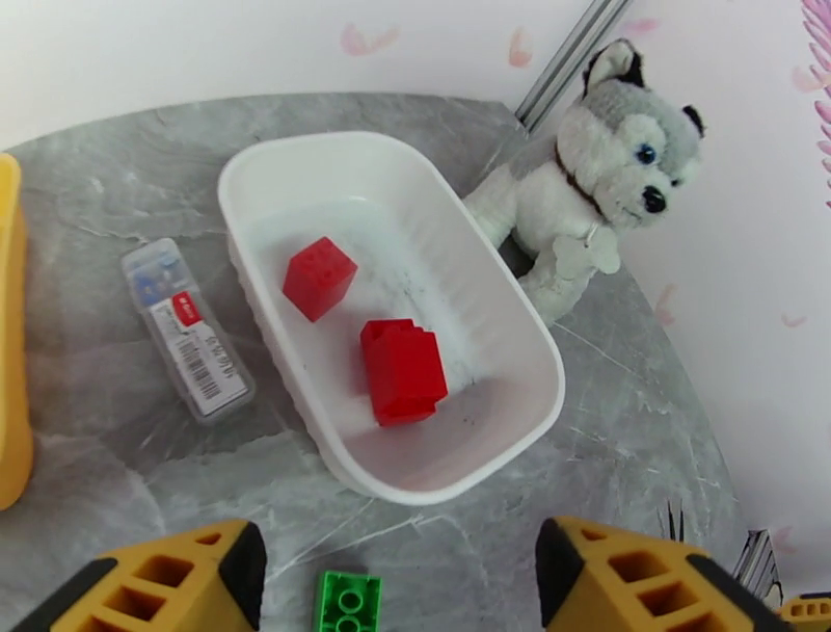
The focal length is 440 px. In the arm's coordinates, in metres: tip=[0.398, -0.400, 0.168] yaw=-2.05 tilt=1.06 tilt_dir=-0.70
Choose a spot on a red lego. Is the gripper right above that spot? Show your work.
Red lego: at (321, 272)
Where the gripper would land: (301, 547)
Error right in the image ≈ -0.008 m, ignoring height (the point only appears right of the landing spot because of the viewpoint)
Error up in the image ≈ 0.157 m
Image right, in the arm's axes = (cos(yaw), sin(yaw)) = (cos(-2.05), sin(-2.05)) = (-0.461, -0.887)
Image up, in the arm's axes = (-sin(yaw), cos(yaw)) = (0.887, -0.461)
Move = error right × image right + error up × image up = -0.008 × (-0.461, -0.887) + 0.157 × (0.887, -0.461) = (0.143, -0.065) m
New position = tip + move = (0.398, -0.400) + (0.143, -0.065) = (0.541, -0.465) m
Distance to move = √(0.143² + (-0.065)²) = 0.157 m
Lined up (within 0.02 m)? 0.157 ≥ 0.02, so no
